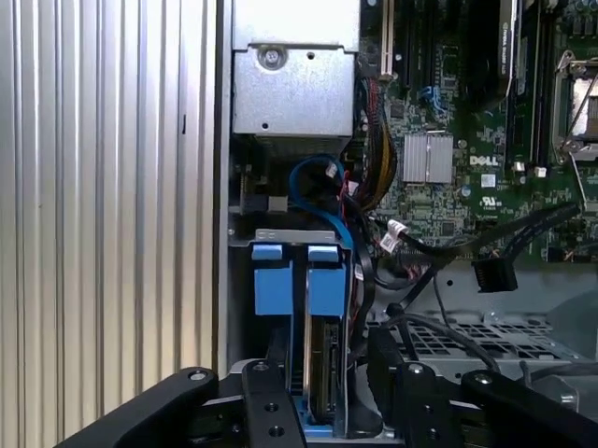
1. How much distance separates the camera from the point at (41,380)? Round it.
37cm
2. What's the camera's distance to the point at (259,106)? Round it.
19cm
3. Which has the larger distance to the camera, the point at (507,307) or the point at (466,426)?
the point at (507,307)
